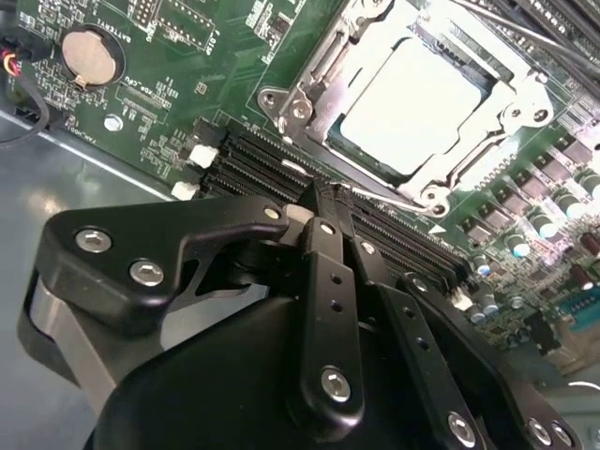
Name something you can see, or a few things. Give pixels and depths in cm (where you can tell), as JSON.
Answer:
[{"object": "silvery cpu cover", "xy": [315, 80], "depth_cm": 14.0}, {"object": "thin wire locking lever", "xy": [388, 200]}, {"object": "coin battery", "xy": [91, 52], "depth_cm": 13.8}]

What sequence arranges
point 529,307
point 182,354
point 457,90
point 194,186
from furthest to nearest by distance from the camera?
1. point 529,307
2. point 194,186
3. point 457,90
4. point 182,354

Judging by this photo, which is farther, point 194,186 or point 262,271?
point 194,186

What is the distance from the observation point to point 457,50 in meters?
0.13

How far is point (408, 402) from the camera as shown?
2.79 inches

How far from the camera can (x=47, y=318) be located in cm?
7.1

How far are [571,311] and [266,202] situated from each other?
19.6cm

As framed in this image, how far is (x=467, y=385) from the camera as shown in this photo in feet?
0.31

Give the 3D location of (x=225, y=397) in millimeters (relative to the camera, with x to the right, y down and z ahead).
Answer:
(-12, 28, 59)

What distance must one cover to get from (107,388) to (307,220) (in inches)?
3.10

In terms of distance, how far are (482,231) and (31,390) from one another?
0.30 metres

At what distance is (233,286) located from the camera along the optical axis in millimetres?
107

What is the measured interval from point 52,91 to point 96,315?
0.13 m

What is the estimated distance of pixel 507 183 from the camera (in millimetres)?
166

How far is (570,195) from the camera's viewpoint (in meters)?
0.17

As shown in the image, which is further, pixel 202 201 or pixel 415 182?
pixel 415 182

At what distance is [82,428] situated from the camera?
0.23 metres

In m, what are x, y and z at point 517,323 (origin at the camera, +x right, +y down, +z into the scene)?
(0.133, 0.061, 0.223)
